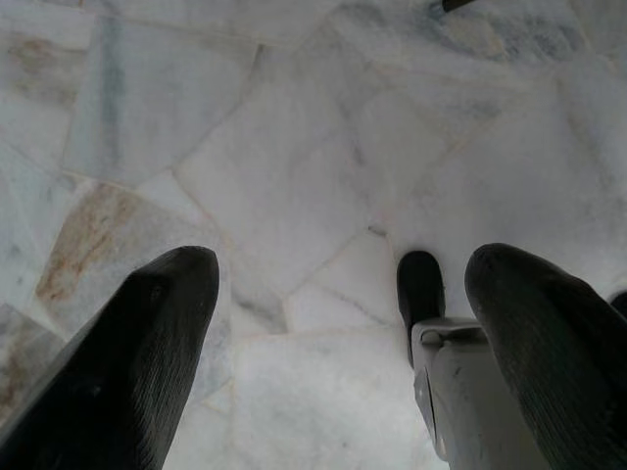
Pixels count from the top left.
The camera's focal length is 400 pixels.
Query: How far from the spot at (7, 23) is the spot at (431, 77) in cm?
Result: Estimated: 87.4 cm.
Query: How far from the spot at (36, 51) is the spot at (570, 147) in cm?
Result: Estimated: 102.1 cm.
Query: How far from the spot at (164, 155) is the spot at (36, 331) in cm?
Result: Estimated: 43.9 cm.
